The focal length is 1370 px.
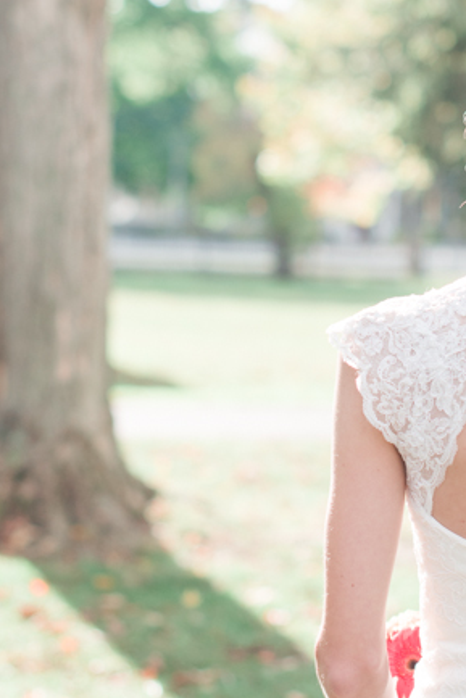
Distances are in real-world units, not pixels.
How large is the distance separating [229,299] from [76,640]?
82.4ft

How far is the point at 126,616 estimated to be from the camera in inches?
269

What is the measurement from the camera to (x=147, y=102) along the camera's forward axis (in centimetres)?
4484

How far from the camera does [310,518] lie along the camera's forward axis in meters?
8.96

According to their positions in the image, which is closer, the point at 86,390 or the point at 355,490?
the point at 355,490

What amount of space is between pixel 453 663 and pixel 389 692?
0.14 m

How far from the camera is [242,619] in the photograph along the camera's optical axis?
691 centimetres

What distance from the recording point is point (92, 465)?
8.03m

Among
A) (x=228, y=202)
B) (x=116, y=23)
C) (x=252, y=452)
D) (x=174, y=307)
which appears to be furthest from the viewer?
(x=228, y=202)

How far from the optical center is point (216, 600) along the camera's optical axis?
7.19 metres

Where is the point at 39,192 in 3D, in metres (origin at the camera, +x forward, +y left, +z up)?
(7.82, 1.10, 0.89)

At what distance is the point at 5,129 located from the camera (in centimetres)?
786

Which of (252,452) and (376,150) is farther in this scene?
(376,150)

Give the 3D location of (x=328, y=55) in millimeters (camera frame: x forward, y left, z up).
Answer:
(29056, -2040, 6329)

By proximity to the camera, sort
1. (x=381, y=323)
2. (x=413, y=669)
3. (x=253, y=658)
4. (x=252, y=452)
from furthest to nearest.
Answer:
(x=252, y=452) > (x=253, y=658) > (x=413, y=669) > (x=381, y=323)

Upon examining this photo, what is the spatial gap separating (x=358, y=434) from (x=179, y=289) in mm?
32642

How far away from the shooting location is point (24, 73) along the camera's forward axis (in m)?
7.77

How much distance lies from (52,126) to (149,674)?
3240 mm

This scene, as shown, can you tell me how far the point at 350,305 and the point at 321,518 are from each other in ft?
70.6

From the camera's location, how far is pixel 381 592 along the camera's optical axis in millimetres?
1935

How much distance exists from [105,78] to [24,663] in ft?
11.7

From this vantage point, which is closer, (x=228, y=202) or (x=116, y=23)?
(x=116, y=23)

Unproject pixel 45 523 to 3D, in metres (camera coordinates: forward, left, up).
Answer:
(7.88, 1.04, -0.97)
